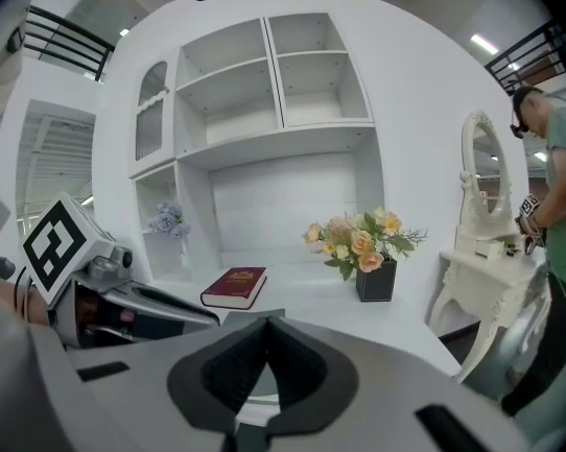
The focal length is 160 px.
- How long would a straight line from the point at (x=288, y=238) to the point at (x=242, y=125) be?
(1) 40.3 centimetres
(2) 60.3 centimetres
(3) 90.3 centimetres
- 2
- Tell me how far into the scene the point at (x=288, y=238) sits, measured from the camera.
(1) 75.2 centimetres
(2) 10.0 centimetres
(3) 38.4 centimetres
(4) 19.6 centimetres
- 1
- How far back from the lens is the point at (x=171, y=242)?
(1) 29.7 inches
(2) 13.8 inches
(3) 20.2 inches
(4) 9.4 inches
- 1
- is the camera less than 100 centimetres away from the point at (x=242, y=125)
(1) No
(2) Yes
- 2
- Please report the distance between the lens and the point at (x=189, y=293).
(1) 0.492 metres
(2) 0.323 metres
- 1
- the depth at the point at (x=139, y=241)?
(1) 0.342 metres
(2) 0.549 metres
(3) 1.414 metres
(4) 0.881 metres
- 4
